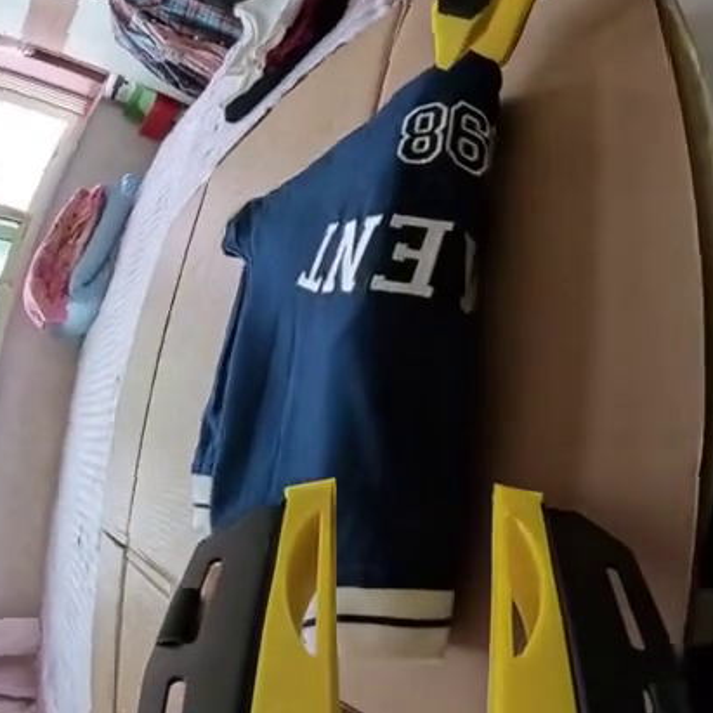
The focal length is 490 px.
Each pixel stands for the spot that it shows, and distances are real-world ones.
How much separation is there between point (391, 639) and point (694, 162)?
0.25m

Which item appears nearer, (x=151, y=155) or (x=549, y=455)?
(x=549, y=455)

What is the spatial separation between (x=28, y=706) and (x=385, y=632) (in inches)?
105.02

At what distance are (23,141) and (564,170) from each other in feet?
11.25

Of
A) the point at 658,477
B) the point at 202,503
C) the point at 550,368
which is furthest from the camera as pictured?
the point at 202,503

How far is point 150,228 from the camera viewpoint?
1.45m

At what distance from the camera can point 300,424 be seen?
9.92 inches

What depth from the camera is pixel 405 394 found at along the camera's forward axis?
0.697 feet

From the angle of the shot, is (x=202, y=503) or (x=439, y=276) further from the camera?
(x=202, y=503)

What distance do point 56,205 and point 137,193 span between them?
688 millimetres

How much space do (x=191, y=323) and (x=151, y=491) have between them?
9.42 inches

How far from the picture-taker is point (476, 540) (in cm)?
20.6

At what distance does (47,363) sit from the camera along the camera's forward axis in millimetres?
2204

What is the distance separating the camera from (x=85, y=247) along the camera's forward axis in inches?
76.65

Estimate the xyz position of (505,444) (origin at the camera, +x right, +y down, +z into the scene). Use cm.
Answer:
(6.8, 3.9, 21.4)

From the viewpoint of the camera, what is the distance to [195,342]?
2.098 ft

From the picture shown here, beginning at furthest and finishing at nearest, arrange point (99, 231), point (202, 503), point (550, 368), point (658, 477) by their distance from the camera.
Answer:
point (99, 231) > point (202, 503) > point (550, 368) > point (658, 477)

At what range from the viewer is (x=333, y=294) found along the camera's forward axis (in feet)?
0.85

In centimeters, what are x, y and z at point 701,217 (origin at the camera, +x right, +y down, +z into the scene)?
(14.0, -6.7, 17.4)

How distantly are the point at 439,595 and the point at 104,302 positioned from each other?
6.713 feet

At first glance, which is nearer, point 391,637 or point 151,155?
point 391,637

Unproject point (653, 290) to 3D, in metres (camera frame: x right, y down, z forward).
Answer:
(0.121, -0.033, 0.182)

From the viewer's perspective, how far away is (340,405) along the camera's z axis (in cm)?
22.4
